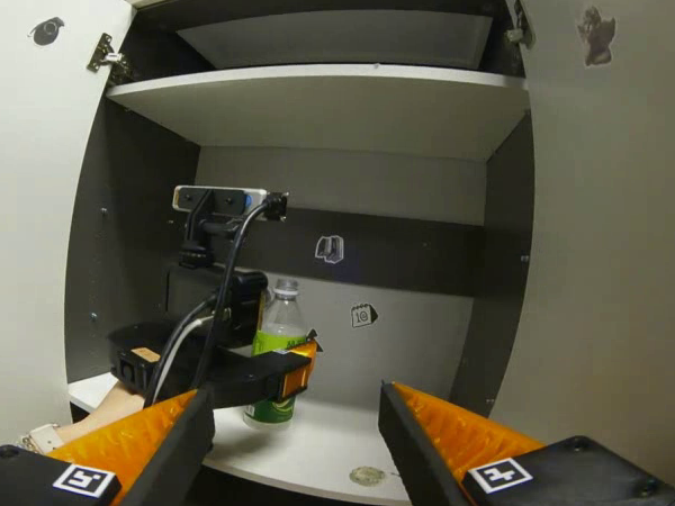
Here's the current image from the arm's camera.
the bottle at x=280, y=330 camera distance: 0.20 m.
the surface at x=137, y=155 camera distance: 0.21 m.
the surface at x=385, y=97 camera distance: 0.16 m.
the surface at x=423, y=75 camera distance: 0.14 m.
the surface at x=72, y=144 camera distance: 0.15 m.
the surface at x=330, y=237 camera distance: 0.26 m.
